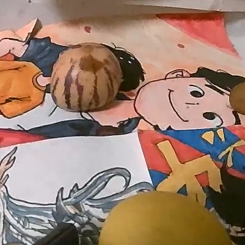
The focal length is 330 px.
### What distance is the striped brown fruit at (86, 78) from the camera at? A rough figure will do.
About 8 in

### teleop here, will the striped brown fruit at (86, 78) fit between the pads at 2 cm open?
No

